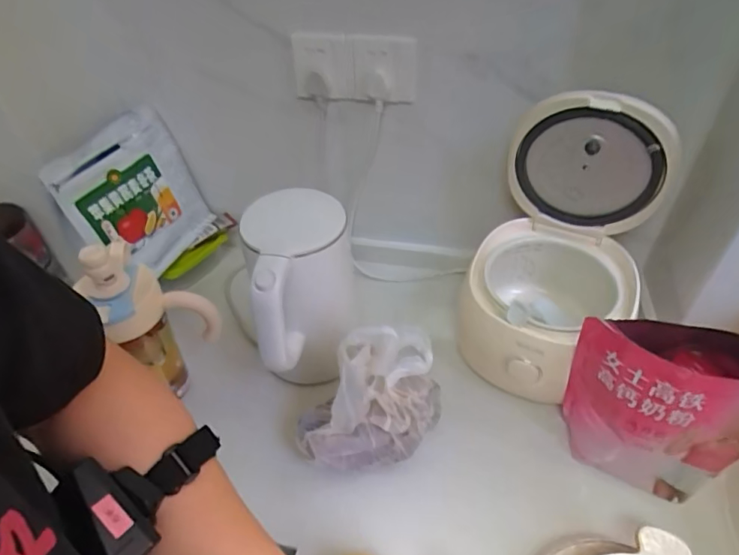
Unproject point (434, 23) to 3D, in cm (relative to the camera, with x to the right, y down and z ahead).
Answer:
(8.0, -31.4, 59.0)

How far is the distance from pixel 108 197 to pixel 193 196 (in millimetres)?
169

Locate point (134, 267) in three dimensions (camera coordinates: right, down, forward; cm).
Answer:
(-29.7, -1.3, 61.2)

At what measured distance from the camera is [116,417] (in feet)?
1.127

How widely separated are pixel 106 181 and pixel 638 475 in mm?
826

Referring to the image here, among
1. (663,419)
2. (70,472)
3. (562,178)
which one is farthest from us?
(562,178)

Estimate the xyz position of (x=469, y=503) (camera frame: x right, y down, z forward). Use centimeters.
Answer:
(12.2, 27.5, 60.2)

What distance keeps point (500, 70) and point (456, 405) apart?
49.6cm

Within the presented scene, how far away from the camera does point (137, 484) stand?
326mm

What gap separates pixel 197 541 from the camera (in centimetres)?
32.8

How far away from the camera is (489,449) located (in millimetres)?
645

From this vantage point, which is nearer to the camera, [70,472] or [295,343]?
[70,472]

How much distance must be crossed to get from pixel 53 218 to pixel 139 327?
22.2 cm

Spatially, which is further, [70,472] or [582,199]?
[582,199]

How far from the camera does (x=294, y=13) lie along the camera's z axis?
70.0cm

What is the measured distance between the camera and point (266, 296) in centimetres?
52.6

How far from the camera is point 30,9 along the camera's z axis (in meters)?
0.605

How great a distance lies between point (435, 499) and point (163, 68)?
2.581 feet

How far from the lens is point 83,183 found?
0.705 meters

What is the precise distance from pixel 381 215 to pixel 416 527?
0.498 m

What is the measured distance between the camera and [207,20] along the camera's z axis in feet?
2.330

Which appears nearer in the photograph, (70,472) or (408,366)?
(70,472)

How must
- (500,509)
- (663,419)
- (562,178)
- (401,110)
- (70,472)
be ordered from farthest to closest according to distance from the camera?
(401,110), (562,178), (500,509), (663,419), (70,472)
